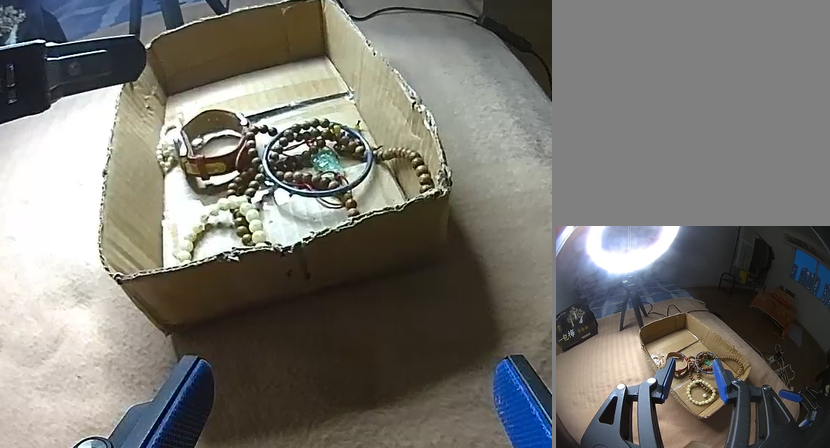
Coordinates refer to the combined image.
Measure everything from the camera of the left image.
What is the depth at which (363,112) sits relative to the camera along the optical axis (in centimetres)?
30.9

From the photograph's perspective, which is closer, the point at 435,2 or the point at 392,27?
the point at 392,27

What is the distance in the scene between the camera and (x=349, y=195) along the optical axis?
256 mm

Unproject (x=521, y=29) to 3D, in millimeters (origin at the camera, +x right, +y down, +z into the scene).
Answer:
(669, -570, 1001)

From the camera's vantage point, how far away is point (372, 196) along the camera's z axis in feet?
0.844

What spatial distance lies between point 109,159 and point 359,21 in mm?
321

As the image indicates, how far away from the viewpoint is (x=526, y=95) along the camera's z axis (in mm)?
319

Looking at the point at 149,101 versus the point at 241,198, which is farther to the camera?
the point at 149,101

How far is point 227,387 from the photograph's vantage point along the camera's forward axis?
0.687ft

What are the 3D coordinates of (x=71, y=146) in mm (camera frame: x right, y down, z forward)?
(-203, -75, 387)

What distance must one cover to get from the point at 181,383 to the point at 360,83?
0.868ft

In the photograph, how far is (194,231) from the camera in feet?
0.864

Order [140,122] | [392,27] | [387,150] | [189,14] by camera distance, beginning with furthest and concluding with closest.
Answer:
[189,14] > [392,27] > [140,122] > [387,150]

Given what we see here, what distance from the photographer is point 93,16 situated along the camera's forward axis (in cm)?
68.9

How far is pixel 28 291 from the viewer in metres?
0.280

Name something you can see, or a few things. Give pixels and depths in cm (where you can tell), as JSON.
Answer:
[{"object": "shallow cardboard box", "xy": [292, 276], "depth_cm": 20.1}, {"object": "brown leather watch", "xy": [212, 146]}, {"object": "dark bangle", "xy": [317, 164]}]

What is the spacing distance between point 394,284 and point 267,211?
91mm

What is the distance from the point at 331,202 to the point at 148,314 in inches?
4.95
